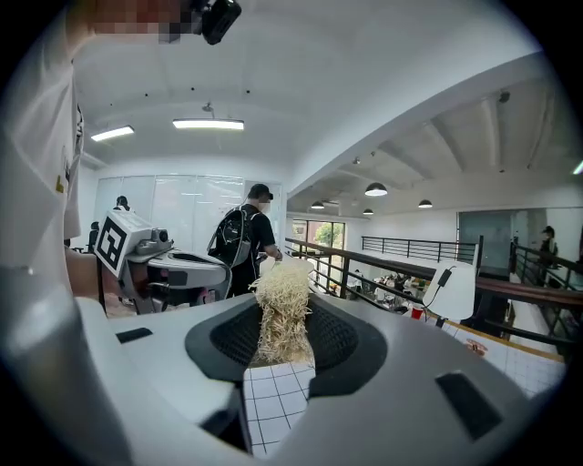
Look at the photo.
Q1. The spot at column 396, row 219 or the spot at column 259, row 116, farther from camera?
A1. The spot at column 396, row 219.

Q2. The spot at column 330, row 142 or the spot at column 281, row 238, farther from camera?
A2. The spot at column 281, row 238.

Q3. The spot at column 350, row 220 or the spot at column 199, row 219, farther from camera?
A3. The spot at column 350, row 220.

Q4. i need the depth for the spot at column 372, row 276
A4. 8.16 meters.

Q5. Measure how far the spot at column 281, row 238 and the spot at column 396, row 219 are from each other.
A5. 6.25 meters.

